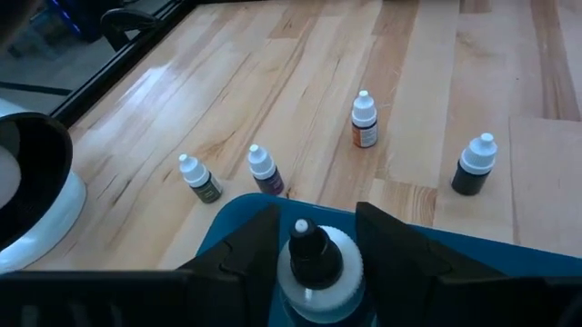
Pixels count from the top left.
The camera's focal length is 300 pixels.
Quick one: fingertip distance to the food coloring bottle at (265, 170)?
Approximately 103mm.
